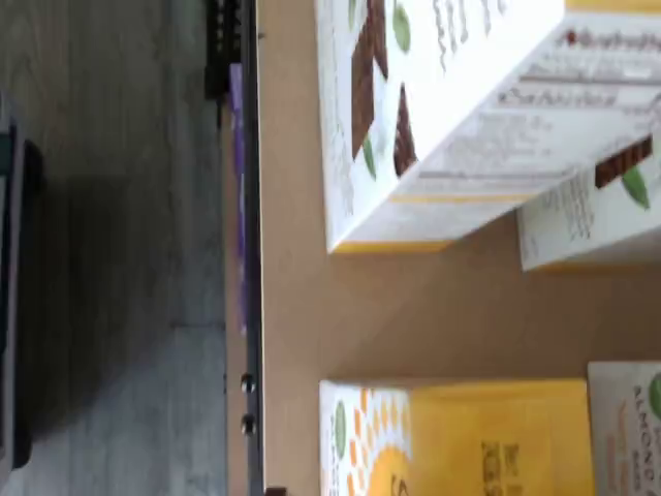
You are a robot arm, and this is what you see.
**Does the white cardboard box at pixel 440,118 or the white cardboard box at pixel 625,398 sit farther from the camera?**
That would be the white cardboard box at pixel 625,398.

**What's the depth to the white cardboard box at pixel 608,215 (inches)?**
Somewhere near 9.1 inches.

